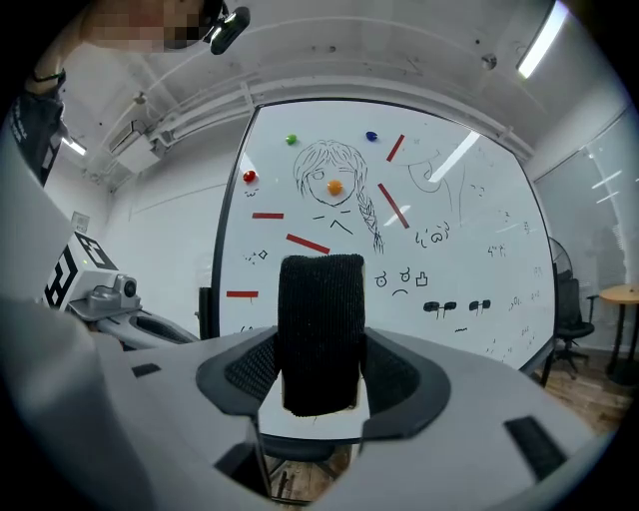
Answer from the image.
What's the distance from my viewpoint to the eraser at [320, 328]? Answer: The depth is 8.8 cm.
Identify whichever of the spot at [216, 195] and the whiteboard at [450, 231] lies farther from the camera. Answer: The spot at [216, 195] sits farther back.
